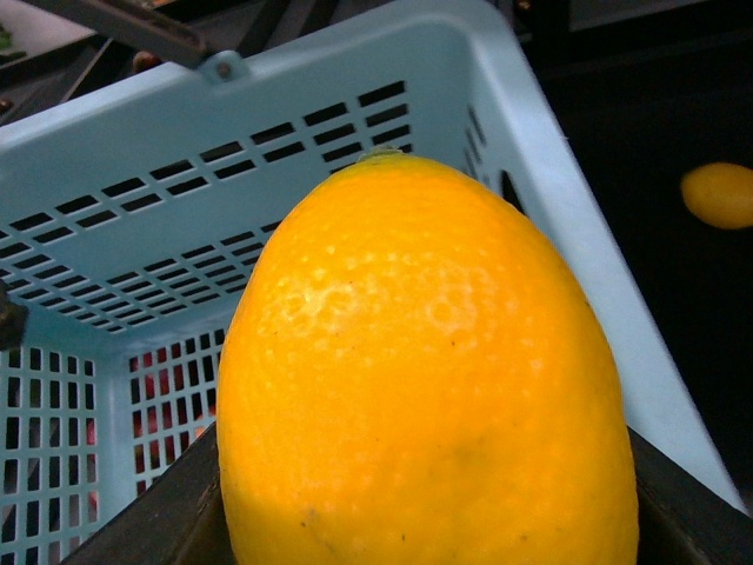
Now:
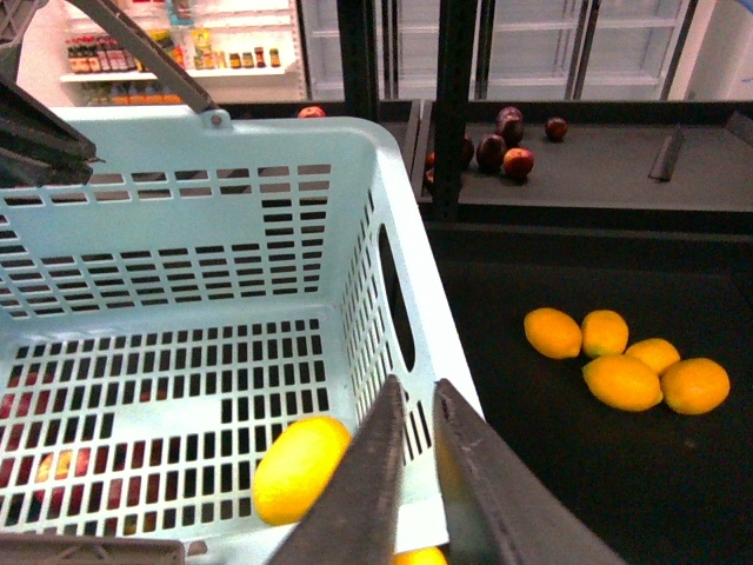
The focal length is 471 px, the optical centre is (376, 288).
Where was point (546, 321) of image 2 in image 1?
[717, 184]
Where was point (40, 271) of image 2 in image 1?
[111, 291]
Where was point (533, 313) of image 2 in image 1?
[695, 174]
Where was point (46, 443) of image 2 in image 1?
[179, 455]
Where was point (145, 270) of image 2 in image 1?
[216, 263]
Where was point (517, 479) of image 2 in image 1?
on the gripper
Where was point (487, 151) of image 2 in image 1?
out of view
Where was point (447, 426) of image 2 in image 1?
on the gripper
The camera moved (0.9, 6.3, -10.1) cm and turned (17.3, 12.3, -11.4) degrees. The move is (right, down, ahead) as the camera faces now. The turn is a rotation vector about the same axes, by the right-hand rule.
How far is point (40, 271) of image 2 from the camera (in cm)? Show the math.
Match in image 1: (111, 291)
Lens distortion: small
With the camera's turn undone = (111, 291) rotated by (-17.3, -12.3, 11.4) degrees = (-66, 374)
Shift in x = -66 − 40 = -106 px
Pixels from centre = -66 − 376 = -442 px
Depth = (focal length × move right − pixels from centre × move ahead) / shift = (471 × 0.9 − (-442) × (-10.1)) / (-106) = (423.9 − 4464.2) / (-106) = -4040.3 / (-106) = 38.1 cm
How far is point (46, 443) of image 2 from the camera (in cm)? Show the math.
Match in image 1: (179, 455)
Lens distortion: small
With the camera's turn undone = (179, 455) rotated by (-17.3, -12.3, 11.4) degrees = (-63, 610)
Shift in y = 610 − 443 = 167 px
Pixels from centre = 610 − 288 = 322 px
Depth = (focal length × move down − pixels from centre × move ahead) / shift = (471 × 6.3 − 322 × (-10.1)) / 167 = (2967.3 − (-3252.2)) / 167 = 6219.5 / 167 = 37.2 cm
